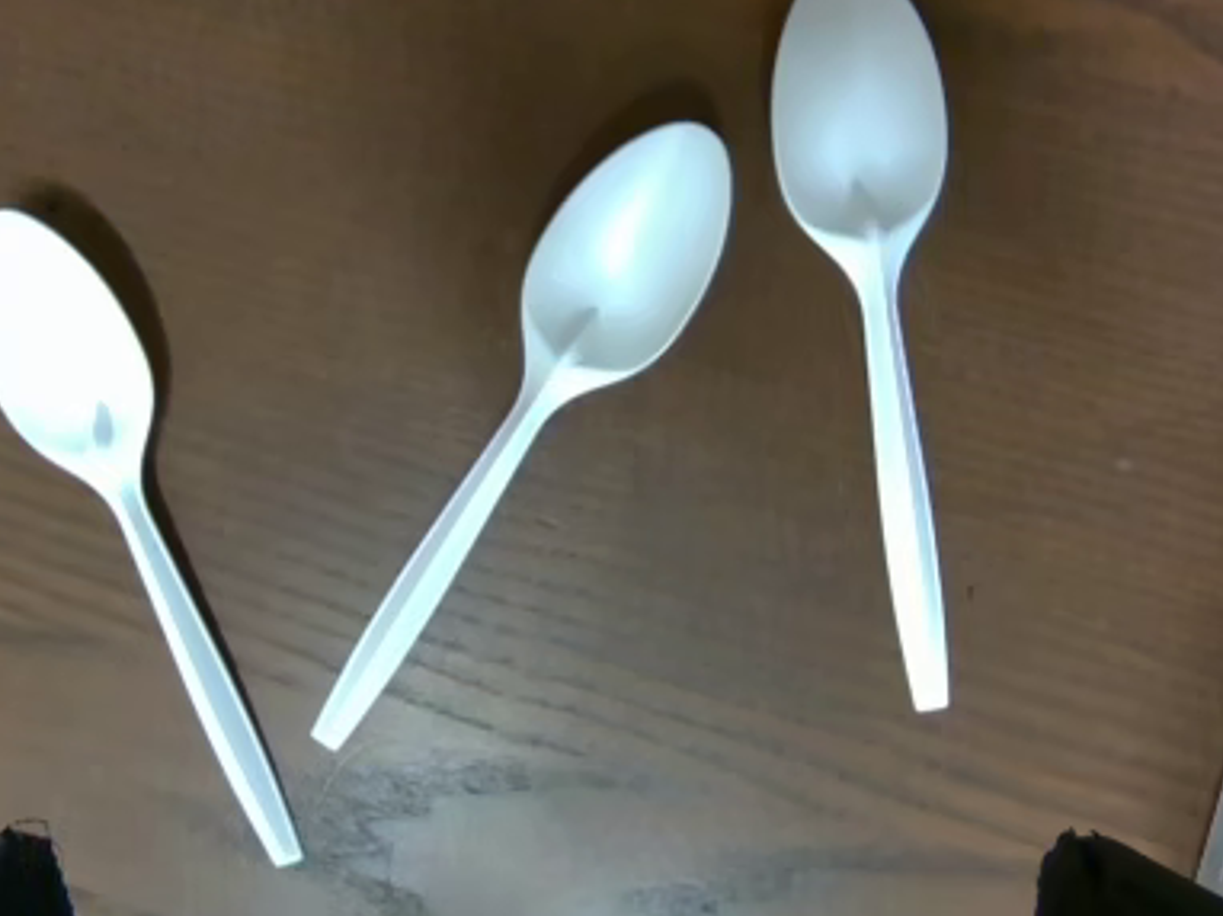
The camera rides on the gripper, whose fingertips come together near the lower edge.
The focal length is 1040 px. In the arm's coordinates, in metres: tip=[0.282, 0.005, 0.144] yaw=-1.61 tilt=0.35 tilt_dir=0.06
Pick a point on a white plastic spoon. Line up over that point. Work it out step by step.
White plastic spoon: at (629, 251)
Where the gripper would land: (556, 597)
Gap right in the image ≈ 0.015 m
Gap up in the image ≈ 0.080 m
Image right, in the arm's axes = (cos(yaw), sin(yaw)) = (cos(-1.61), sin(-1.61)) = (-0.039, -0.999)
Image up, in the arm's axes = (-sin(yaw), cos(yaw)) = (0.999, -0.039)
Move = gap right * image right + gap up * image up = 0.015 * (-0.039, -0.999) + 0.080 * (0.999, -0.039) = (0.079, -0.018) m
Goal = tip + move = (0.282, 0.005) + (0.079, -0.018) = (0.361, -0.013) m
Distance to move = sqrt(0.079^2 + (-0.018)^2) = 0.081 m
Lined up before moving (within 0.02 m)? 0.081 >= 0.02, so no
